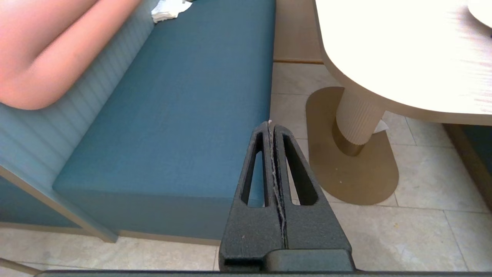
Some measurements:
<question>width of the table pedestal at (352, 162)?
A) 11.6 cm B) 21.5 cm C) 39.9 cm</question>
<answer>C</answer>
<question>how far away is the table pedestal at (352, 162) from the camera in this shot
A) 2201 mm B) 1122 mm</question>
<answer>B</answer>
